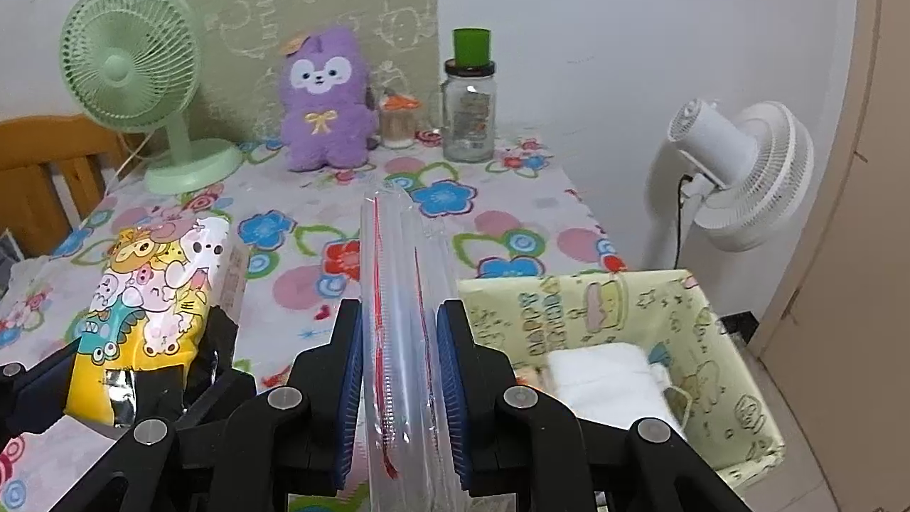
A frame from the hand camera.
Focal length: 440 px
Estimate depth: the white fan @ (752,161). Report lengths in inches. 22.0 inches
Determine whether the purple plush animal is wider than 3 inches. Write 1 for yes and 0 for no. 1
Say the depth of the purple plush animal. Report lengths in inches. 23.8 inches
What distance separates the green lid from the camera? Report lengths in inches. 21.7 inches
